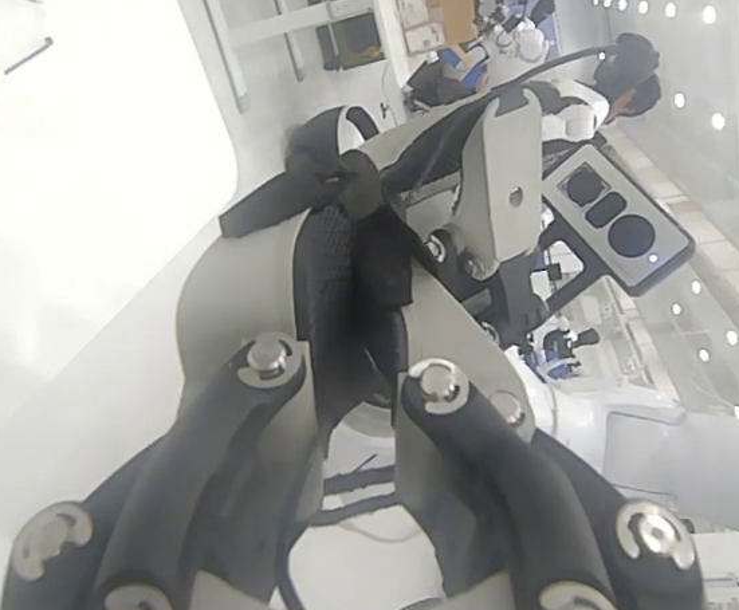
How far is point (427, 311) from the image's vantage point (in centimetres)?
11.5

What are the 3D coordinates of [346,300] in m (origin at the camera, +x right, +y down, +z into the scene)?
(-0.005, -0.002, 0.136)

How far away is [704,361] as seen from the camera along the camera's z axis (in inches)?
228.12

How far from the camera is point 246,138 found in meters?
2.094

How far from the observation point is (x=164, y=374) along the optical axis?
156.4 cm

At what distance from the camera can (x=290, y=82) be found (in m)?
2.546

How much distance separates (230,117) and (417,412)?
6.863ft

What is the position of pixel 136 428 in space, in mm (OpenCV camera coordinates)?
(-547, 272, 1448)

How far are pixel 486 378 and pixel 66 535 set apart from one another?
64 mm

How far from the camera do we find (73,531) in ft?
0.265

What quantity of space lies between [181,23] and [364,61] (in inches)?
101.69

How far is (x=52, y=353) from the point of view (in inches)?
13.89

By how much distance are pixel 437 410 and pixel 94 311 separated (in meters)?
0.349

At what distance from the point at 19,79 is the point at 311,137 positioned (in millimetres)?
2112

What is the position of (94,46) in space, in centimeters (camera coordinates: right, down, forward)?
(-20.2, -19.3, 41.7)

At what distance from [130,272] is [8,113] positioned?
131 mm

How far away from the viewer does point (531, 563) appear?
7.3cm

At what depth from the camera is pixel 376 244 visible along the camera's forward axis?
13.5 cm
